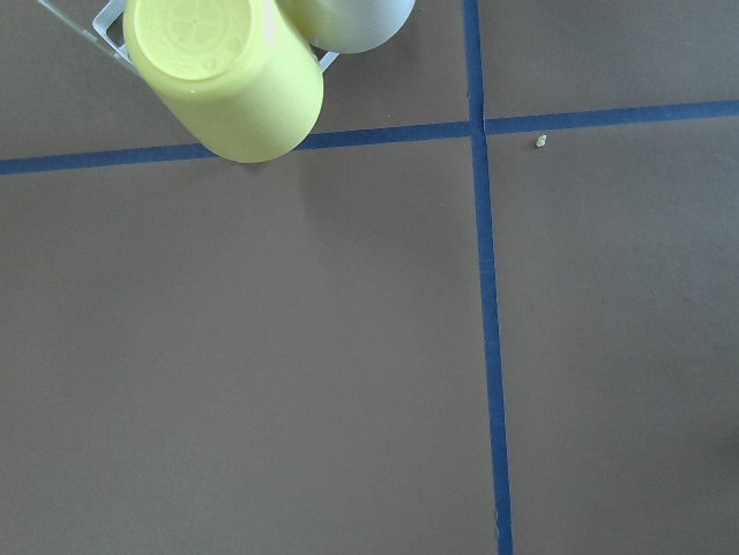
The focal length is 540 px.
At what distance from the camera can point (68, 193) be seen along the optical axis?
0.360 meters

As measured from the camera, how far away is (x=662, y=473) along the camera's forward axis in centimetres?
34.6

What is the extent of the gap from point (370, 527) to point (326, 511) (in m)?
0.031

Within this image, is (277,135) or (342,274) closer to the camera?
(277,135)

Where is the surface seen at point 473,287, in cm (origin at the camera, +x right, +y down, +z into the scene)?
(6.8, 0.4, 34.9)

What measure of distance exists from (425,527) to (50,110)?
1.228ft

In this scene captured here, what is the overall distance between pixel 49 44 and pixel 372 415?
12.94 inches

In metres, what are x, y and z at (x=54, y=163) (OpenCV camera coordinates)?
(-0.212, -0.079, 0.360)

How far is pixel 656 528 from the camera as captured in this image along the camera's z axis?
1.140 feet

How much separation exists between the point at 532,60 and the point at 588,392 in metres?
0.216

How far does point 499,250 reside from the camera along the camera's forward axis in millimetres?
348

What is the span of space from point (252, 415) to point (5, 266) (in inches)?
7.75

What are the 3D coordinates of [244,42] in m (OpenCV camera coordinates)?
(-0.045, -0.086, 0.194)

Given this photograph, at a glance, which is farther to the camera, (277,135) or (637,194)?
(637,194)

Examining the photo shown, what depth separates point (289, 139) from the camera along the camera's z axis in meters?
0.260

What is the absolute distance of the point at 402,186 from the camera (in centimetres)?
34.9

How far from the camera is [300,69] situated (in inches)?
9.17

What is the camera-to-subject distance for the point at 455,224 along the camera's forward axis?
13.72 inches

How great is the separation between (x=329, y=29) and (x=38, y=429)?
1.060 ft

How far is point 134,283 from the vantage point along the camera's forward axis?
36.0 centimetres
